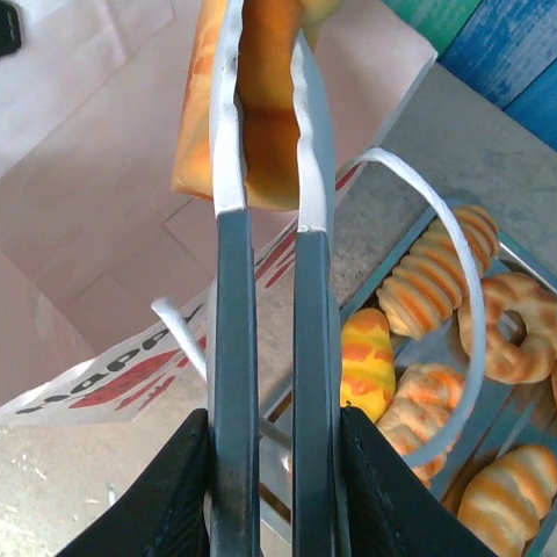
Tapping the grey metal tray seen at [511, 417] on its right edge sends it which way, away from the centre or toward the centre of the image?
toward the centre
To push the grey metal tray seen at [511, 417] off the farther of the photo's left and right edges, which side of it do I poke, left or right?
right
